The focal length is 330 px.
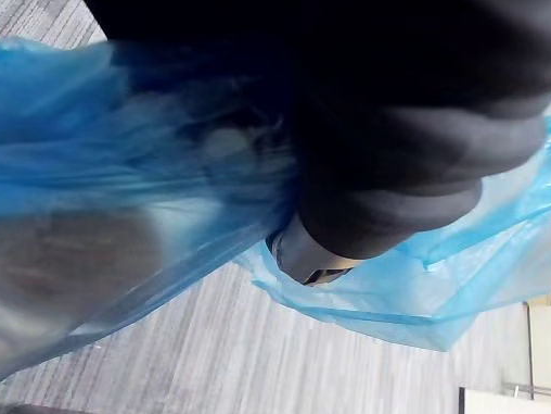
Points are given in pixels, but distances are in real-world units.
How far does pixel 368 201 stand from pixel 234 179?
43 millimetres

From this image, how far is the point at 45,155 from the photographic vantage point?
0.10m

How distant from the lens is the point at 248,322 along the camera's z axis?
0.87m

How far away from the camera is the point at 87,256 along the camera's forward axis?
0.330ft

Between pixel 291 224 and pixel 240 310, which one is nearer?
pixel 291 224

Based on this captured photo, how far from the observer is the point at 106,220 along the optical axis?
0.327 ft

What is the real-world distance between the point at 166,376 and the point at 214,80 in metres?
0.75

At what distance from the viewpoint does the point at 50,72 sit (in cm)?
10.0

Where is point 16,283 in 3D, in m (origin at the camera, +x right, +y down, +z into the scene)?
(-0.074, 0.022, 0.102)

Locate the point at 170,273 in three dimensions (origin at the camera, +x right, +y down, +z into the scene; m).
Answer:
(-0.032, 0.021, 0.105)

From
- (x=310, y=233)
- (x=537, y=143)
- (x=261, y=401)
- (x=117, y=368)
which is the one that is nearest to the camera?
(x=537, y=143)

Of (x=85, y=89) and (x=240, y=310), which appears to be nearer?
(x=85, y=89)

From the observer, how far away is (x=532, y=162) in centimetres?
12.5

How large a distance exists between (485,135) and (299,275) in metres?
0.07

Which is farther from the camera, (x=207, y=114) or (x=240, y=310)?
(x=240, y=310)

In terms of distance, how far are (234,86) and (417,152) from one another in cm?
5.3

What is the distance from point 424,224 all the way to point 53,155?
0.10m

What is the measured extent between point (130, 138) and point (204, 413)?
82.1 centimetres

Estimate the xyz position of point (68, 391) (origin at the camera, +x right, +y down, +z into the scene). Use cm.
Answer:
(-34.2, 30.8, 57.3)

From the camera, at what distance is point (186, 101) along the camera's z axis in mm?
91

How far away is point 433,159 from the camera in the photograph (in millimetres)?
53

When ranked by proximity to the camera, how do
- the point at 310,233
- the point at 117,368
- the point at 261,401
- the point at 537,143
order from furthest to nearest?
the point at 261,401 > the point at 117,368 > the point at 310,233 > the point at 537,143

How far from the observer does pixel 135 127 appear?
9.4cm
